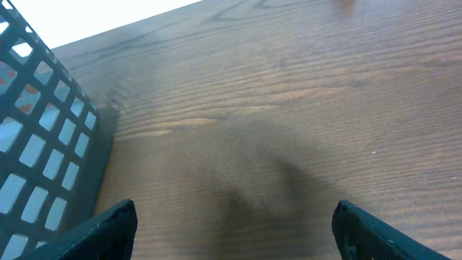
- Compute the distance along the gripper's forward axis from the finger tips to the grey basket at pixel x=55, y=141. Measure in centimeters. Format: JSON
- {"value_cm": 11.1}
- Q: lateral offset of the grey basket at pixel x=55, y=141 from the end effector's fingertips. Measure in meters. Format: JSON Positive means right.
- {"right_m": -0.157}
